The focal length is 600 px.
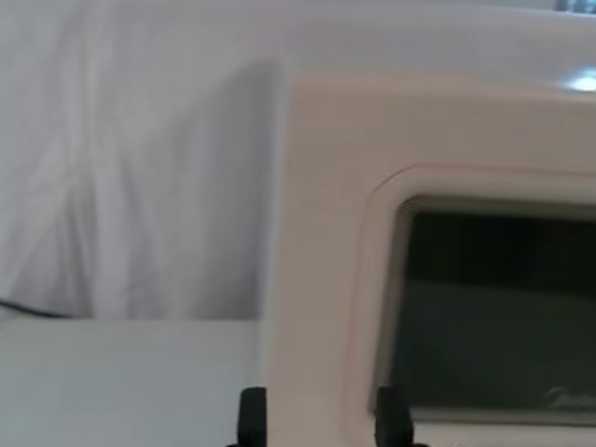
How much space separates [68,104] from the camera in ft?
1.800

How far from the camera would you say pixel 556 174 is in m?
0.270

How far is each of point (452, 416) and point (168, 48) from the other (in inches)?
15.77

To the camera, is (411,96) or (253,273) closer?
(411,96)

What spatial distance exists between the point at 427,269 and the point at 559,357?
0.093m

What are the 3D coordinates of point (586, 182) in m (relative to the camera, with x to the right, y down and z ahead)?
(0.132, -0.019, 0.272)

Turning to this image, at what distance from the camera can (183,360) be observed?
49.0cm

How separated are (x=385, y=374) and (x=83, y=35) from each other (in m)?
0.414

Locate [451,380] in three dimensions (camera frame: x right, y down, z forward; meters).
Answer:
(0.079, 0.081, 0.311)

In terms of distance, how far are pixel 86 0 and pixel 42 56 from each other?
0.065m

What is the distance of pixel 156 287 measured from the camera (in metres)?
0.614

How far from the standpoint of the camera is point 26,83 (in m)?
0.539

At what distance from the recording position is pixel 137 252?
0.601 m

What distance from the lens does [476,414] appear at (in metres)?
0.320

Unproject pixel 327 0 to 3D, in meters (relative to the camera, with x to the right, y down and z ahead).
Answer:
(0.027, -0.209, 0.552)

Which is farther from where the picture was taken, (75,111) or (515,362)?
(75,111)

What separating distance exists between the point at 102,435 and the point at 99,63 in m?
0.328

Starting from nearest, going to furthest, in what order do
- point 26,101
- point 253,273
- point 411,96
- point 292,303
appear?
point 411,96 < point 292,303 < point 26,101 < point 253,273

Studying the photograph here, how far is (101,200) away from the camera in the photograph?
0.580 metres

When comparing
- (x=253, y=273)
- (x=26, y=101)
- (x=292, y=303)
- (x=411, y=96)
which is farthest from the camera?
(x=253, y=273)

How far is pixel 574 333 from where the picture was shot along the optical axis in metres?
0.309

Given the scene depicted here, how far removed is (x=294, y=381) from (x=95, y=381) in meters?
0.218
